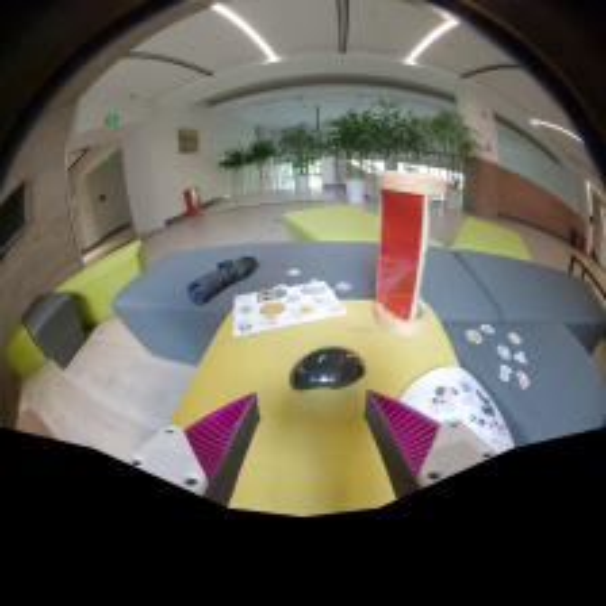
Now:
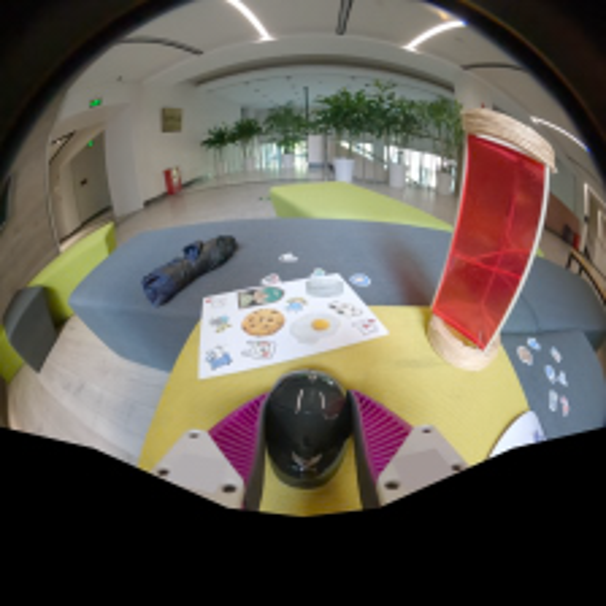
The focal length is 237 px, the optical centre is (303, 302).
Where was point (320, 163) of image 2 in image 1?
[333, 184]
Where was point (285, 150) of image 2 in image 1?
[300, 171]
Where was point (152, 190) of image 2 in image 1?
[173, 210]
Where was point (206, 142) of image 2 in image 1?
[223, 163]
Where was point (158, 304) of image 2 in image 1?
[199, 303]
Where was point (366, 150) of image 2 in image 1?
[376, 168]
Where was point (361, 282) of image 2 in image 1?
[343, 287]
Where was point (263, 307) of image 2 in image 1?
[273, 301]
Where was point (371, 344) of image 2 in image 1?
[334, 319]
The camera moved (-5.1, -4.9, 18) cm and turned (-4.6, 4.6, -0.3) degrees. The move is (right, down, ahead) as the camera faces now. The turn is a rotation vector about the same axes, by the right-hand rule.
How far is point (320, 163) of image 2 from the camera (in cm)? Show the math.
Same point in image 1: (333, 184)
Lens distortion: too large to triangulate
Depth by eye ≈ 439.7 cm
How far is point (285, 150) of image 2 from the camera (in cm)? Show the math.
Same point in image 1: (300, 171)
Lens distortion: too large to triangulate
Depth by eye ≈ 483.2 cm
